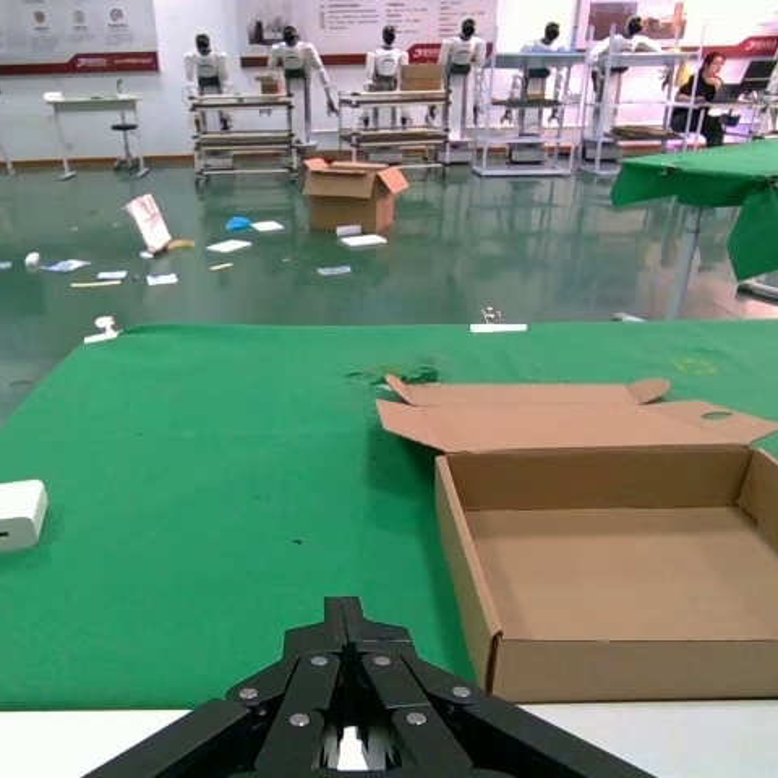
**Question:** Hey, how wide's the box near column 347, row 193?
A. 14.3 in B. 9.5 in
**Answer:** A. 14.3 in

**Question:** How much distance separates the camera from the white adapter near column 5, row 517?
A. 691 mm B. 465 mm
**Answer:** B. 465 mm

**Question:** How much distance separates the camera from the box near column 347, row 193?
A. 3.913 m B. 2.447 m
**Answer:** A. 3.913 m

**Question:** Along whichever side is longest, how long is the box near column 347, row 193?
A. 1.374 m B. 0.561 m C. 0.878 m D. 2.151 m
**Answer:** B. 0.561 m

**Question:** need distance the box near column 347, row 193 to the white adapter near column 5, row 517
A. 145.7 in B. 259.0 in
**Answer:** A. 145.7 in

